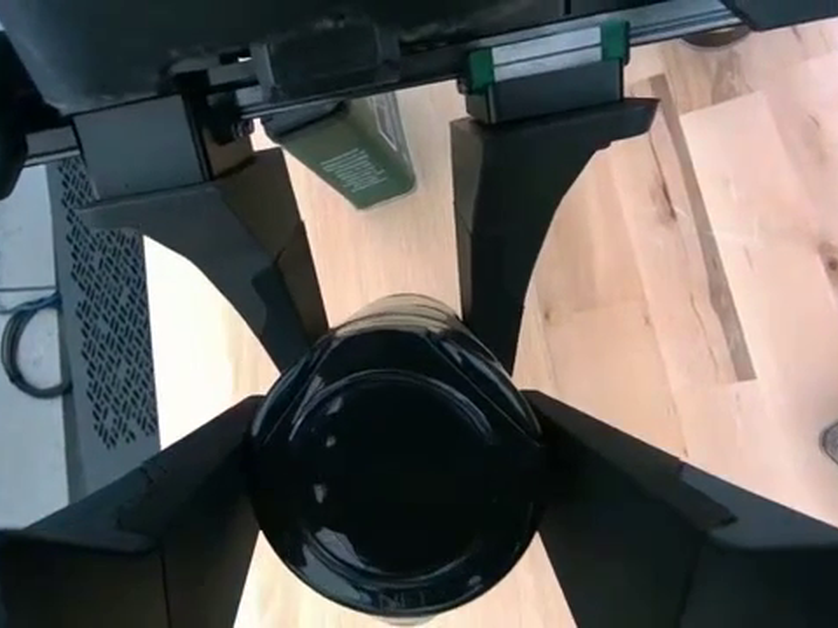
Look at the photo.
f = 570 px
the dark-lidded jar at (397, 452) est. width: 0.042 m
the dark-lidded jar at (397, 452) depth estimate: 0.080 m
